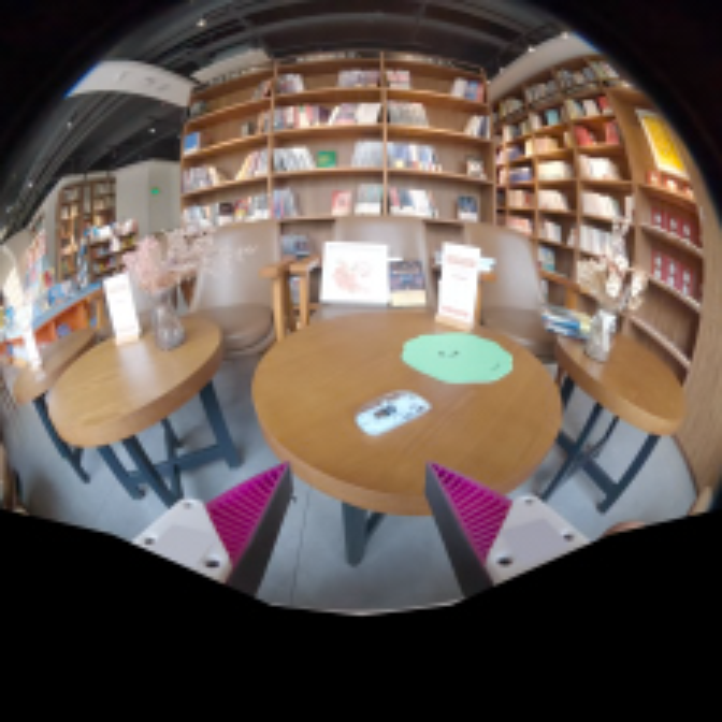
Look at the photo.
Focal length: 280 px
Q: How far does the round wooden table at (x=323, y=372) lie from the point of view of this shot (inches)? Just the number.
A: 20.5
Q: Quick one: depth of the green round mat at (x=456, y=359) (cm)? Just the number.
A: 56.6
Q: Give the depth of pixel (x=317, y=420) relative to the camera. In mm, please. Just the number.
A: 402
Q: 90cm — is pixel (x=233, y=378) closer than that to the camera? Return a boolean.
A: False
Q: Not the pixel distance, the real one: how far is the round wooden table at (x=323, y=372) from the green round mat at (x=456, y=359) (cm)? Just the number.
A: 27.1
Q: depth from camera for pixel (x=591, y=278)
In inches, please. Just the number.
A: 19.1
